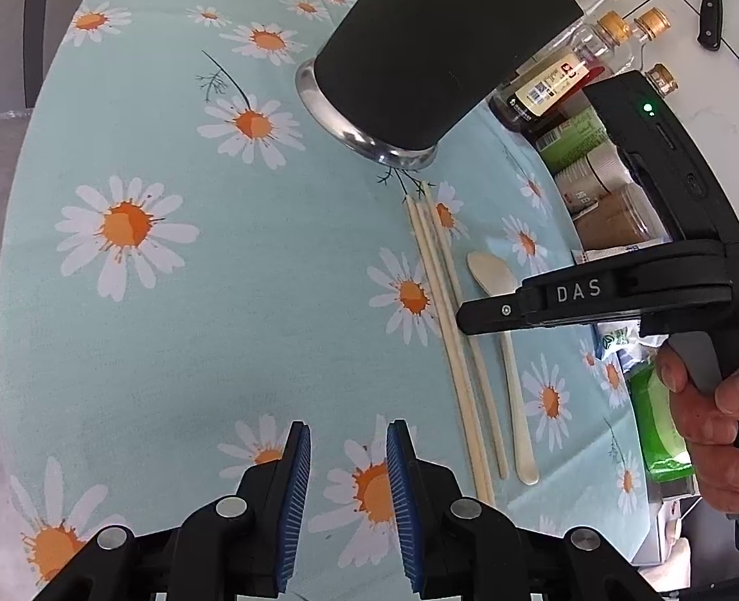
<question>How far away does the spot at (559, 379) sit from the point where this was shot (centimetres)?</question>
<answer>That's 27.2 centimetres.</answer>
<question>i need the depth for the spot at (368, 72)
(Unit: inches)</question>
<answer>Somewhere near 8.2 inches.</answer>
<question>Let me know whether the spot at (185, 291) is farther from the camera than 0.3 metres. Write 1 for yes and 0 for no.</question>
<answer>0</answer>
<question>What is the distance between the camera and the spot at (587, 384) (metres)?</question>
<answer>Somewhere near 0.296 metres.</answer>
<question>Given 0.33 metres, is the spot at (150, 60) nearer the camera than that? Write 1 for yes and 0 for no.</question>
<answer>1</answer>
